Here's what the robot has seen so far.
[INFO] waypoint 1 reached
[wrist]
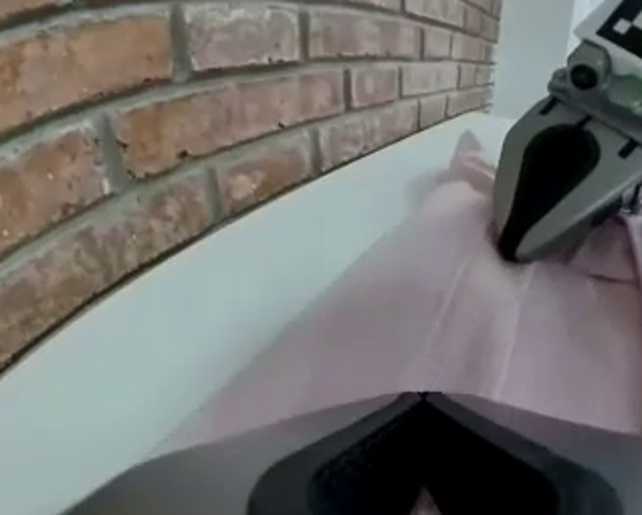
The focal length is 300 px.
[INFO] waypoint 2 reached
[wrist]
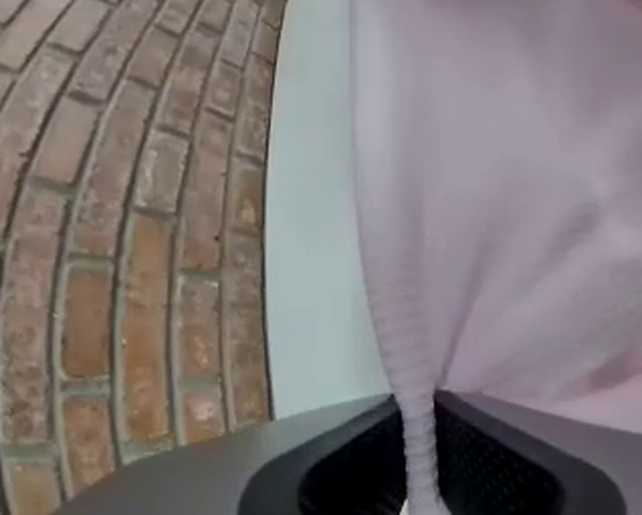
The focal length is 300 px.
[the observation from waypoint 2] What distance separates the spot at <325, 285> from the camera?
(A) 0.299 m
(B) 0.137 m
A
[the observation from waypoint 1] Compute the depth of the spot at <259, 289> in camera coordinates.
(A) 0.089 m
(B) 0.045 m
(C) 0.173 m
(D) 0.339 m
C
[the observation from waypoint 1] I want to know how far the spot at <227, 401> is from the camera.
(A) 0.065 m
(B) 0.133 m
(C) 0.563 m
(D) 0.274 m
B
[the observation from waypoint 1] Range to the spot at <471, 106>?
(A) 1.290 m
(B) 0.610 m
B
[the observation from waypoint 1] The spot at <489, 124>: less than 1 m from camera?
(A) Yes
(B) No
A
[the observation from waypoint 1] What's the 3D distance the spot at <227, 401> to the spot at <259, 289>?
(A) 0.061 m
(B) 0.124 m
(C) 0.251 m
A
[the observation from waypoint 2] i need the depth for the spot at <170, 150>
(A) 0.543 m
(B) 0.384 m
B
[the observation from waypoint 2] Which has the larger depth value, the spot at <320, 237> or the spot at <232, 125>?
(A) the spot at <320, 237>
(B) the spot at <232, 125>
B
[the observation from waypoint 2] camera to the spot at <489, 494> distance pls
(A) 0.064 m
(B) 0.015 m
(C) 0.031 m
A
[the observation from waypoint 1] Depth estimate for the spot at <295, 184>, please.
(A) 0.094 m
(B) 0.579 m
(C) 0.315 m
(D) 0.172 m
C
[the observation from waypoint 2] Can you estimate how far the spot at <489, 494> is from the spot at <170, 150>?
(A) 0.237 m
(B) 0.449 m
B
